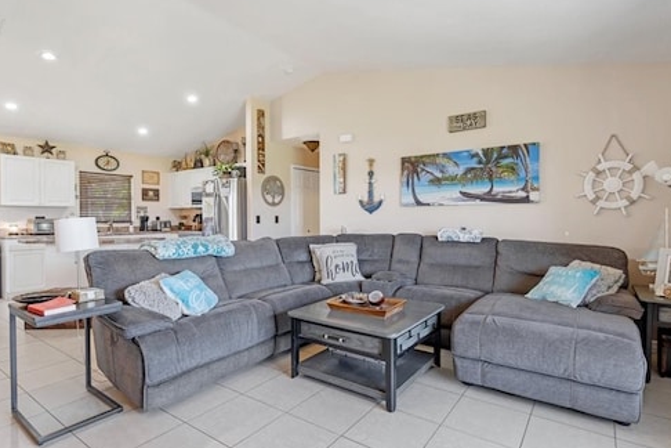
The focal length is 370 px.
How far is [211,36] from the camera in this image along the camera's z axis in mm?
4263

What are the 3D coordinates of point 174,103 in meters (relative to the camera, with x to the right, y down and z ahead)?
(-2.36, -1.78, 5.52)

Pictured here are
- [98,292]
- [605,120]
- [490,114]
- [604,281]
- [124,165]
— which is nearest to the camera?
[98,292]

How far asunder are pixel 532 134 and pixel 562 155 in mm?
351

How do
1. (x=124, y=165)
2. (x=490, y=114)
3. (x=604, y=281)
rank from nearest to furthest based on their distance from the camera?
1. (x=604, y=281)
2. (x=490, y=114)
3. (x=124, y=165)

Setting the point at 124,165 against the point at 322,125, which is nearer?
the point at 322,125

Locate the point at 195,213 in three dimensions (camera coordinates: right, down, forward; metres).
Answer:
(-2.72, -0.21, 7.31)

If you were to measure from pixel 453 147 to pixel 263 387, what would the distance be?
311cm

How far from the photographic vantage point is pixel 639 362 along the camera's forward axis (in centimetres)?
194

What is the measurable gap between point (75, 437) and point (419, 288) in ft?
8.53

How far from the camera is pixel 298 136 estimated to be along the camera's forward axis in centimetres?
557

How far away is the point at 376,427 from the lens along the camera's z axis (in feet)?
6.79

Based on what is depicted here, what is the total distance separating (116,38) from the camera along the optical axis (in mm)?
4103

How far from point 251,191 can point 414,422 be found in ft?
14.3

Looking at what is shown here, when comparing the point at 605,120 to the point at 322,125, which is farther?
the point at 322,125

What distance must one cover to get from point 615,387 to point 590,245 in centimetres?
158

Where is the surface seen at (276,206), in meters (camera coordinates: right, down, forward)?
(-0.95, -0.29, 6.11)

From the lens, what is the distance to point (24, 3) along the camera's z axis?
11.5ft

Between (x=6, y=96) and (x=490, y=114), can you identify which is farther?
(x=6, y=96)

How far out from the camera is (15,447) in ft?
6.46

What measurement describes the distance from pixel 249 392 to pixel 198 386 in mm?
329

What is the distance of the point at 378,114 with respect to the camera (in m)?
4.68

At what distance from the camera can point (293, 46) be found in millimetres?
4301
